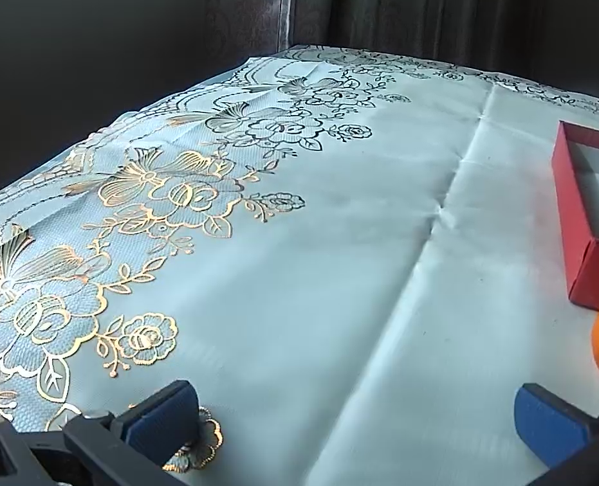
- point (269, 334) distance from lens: 18.4 cm
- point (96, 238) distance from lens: 24.0 cm
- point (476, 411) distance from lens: 15.0 cm
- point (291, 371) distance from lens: 16.8 cm
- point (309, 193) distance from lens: 28.0 cm
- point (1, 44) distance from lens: 56.7 cm
